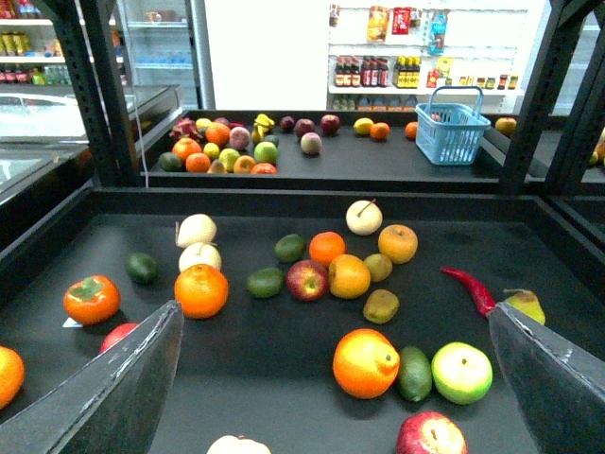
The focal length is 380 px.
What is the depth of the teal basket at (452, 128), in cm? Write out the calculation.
Physical size ≈ 25.1 cm
Edge pixels: (418, 125), (490, 125)
Apparent size = 490 - 418 = 72 px
Depth = focal length × physical size / apparent size = 380 × 25.1 / 72 = 132.5 cm
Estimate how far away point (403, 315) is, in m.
0.690
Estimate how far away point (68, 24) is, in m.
0.812
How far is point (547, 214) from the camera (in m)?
0.883
